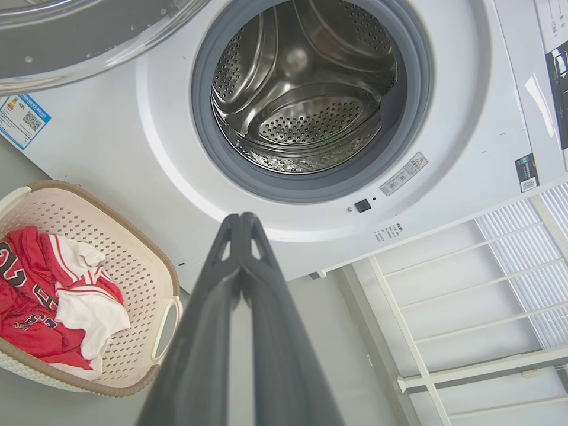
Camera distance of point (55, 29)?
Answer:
218 mm.
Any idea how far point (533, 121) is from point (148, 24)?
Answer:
502 mm.
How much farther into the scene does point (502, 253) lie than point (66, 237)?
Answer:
1065 mm.
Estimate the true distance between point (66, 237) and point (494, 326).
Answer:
1825 mm.
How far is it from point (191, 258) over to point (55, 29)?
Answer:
477 mm.
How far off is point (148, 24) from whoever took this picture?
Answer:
229 mm.
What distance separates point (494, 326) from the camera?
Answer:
1519 mm.
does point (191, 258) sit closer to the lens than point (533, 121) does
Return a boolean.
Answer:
False
